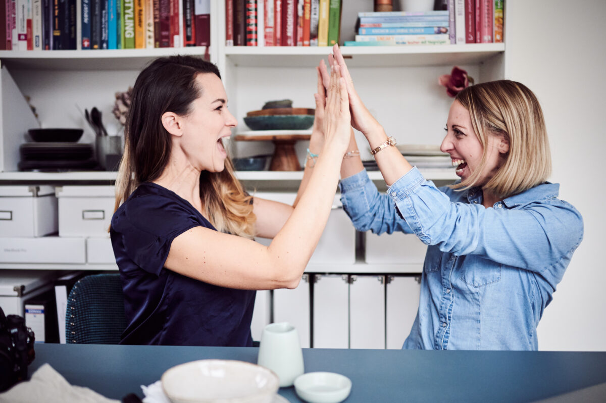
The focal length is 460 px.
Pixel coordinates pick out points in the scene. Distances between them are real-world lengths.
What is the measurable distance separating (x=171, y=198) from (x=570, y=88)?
1.86m

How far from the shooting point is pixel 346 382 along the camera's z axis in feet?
2.26

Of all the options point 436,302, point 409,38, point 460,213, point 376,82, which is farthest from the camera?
point 376,82

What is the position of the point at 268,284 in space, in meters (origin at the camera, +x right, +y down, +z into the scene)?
(-0.07, 0.18, 1.00)

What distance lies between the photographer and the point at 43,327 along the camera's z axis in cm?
180

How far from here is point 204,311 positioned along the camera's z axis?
1.16m

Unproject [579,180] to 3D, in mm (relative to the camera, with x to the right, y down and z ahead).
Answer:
(1263, -96, 2080)

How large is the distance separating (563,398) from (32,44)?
2.07m

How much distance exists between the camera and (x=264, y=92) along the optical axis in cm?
205

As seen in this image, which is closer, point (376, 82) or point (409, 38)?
point (409, 38)

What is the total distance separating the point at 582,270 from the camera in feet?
6.89

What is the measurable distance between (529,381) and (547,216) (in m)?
0.47

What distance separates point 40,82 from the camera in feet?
6.89

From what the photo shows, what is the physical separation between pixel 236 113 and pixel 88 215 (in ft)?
2.45

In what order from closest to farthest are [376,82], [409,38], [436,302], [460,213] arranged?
[460,213]
[436,302]
[409,38]
[376,82]

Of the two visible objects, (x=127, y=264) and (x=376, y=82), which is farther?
(x=376, y=82)

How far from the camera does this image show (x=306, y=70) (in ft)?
6.70

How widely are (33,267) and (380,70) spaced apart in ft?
5.46

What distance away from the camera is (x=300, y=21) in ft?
5.73

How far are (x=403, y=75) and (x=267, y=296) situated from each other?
3.69 ft

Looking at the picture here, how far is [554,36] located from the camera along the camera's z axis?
6.70 feet

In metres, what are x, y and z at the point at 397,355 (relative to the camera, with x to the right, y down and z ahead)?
(0.17, 0.28, 0.84)

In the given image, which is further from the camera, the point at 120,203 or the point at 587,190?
the point at 587,190
